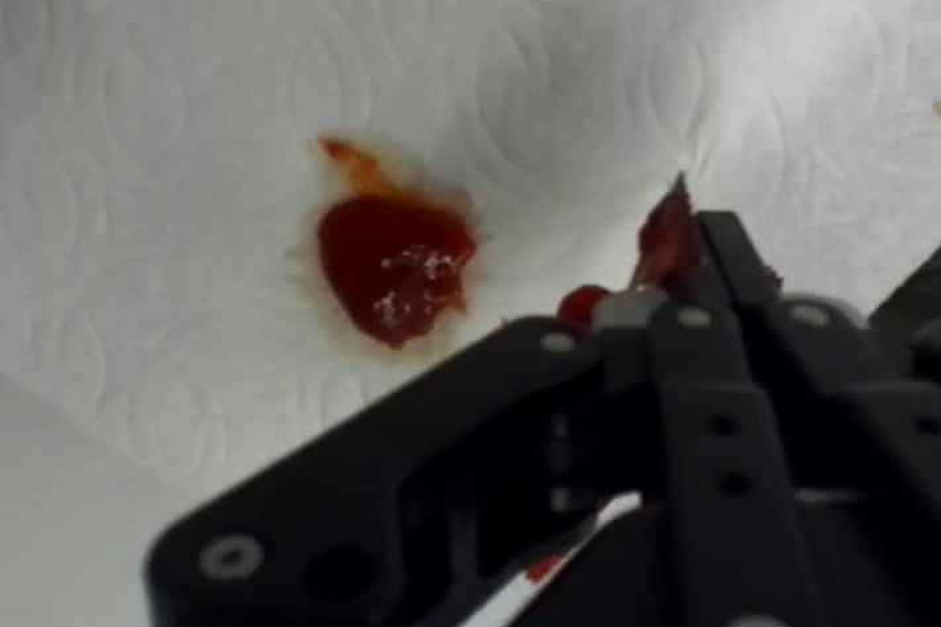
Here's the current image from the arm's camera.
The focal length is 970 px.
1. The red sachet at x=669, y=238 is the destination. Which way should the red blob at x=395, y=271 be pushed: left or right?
right
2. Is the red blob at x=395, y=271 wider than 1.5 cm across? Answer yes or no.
Yes
